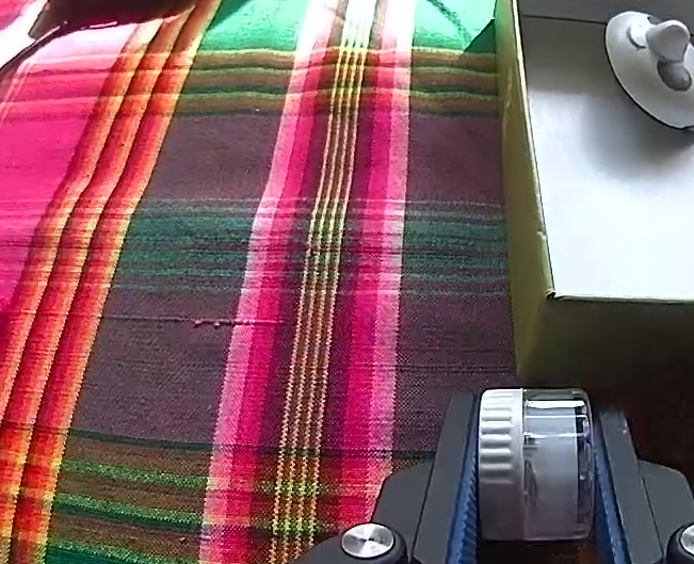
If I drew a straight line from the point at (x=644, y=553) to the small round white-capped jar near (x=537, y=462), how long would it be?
0.031 metres.
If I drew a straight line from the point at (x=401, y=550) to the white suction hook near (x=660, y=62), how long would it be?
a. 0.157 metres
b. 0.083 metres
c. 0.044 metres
a
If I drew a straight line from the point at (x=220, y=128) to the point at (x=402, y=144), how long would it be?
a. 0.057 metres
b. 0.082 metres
a
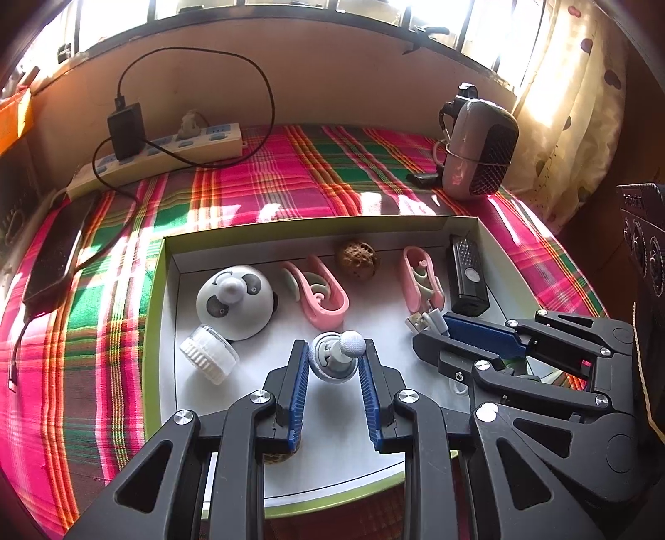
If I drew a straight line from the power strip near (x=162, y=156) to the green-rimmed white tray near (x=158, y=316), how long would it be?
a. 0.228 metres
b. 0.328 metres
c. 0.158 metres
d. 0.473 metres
a
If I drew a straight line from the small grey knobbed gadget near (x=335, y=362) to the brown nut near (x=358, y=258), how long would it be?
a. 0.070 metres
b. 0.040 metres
a
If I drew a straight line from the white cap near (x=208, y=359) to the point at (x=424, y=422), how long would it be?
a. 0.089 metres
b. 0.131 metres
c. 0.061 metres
a
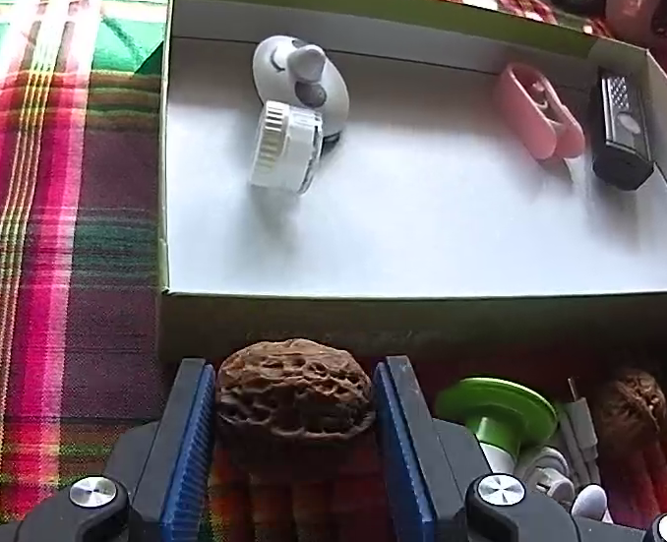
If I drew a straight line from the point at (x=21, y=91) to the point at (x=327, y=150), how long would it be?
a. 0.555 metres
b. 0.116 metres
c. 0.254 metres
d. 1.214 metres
b
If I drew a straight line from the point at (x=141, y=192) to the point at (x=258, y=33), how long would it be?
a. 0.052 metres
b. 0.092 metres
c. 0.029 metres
b
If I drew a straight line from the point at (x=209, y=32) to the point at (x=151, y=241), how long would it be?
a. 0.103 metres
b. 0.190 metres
a
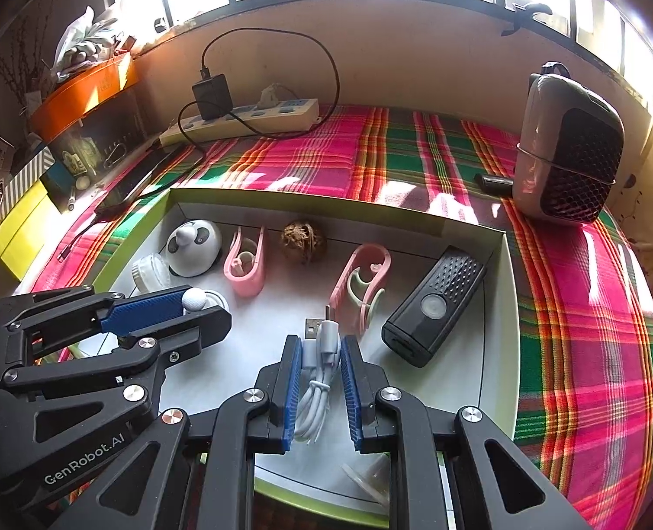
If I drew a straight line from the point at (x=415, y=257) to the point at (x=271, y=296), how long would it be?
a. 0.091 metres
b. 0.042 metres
a
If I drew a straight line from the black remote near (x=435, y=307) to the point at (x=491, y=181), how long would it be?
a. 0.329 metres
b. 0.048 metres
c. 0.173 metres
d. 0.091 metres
c
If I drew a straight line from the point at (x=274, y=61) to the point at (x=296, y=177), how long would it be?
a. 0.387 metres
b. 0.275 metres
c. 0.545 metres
b
